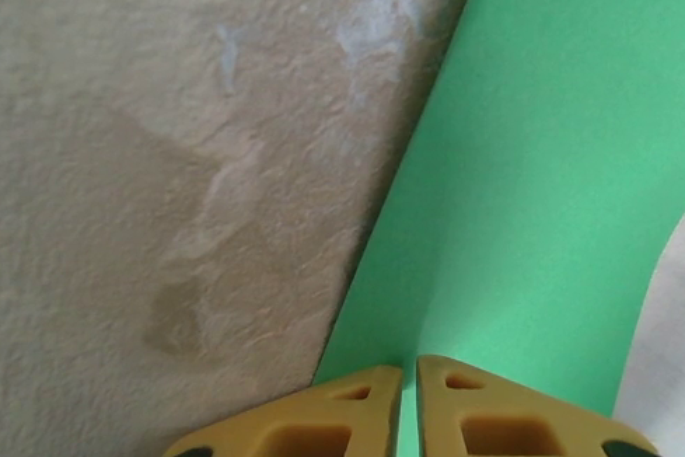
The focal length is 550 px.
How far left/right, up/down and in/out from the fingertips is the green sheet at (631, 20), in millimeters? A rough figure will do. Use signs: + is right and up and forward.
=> [35, 58, 17]
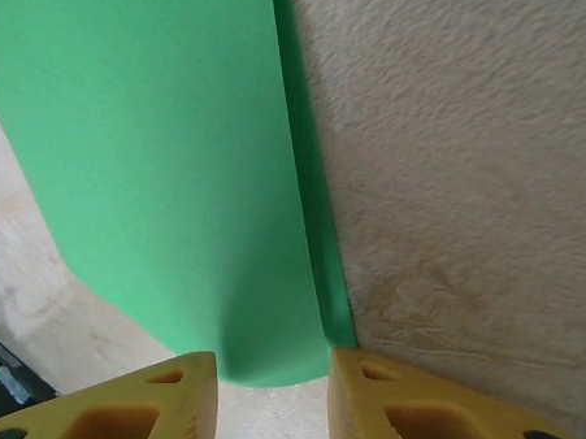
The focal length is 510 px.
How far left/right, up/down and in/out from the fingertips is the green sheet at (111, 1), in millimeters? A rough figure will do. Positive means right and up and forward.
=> [-27, 62, 18]
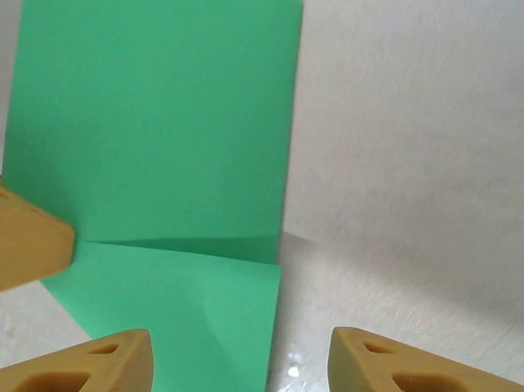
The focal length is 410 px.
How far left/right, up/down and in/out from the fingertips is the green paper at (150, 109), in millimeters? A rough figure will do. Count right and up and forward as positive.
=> [-35, 34, 85]
